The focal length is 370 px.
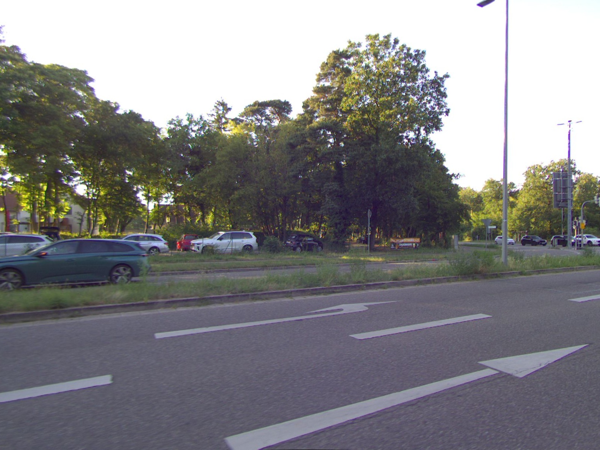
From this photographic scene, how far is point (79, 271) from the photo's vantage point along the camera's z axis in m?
11.0

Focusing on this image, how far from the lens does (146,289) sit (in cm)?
724

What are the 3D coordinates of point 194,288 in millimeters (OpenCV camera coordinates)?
(-2154, 1253, 7630)

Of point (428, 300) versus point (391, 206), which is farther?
point (391, 206)

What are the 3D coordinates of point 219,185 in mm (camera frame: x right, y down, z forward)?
(-7410, -3503, 34404)

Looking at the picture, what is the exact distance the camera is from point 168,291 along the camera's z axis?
7.46 metres

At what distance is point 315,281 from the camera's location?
891 cm

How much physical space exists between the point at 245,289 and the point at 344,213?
2360 cm

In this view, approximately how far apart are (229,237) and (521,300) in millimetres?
21379

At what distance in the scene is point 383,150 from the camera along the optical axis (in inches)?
1045

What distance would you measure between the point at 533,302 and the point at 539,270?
22.6ft

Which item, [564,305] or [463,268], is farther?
[463,268]

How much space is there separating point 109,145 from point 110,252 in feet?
91.0

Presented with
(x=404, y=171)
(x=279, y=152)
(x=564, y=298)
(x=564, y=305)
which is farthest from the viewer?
(x=279, y=152)

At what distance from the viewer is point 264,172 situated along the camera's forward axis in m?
33.3

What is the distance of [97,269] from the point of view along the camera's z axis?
11271 mm

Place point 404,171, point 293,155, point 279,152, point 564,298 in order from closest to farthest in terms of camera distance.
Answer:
1. point 564,298
2. point 404,171
3. point 293,155
4. point 279,152

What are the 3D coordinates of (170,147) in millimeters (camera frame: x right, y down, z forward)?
(-13151, -7598, 38083)

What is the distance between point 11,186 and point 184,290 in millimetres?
33580

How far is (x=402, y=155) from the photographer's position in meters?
27.1

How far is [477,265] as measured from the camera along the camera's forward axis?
38.4ft

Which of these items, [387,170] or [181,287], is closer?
[181,287]

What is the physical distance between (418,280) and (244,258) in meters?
10.7
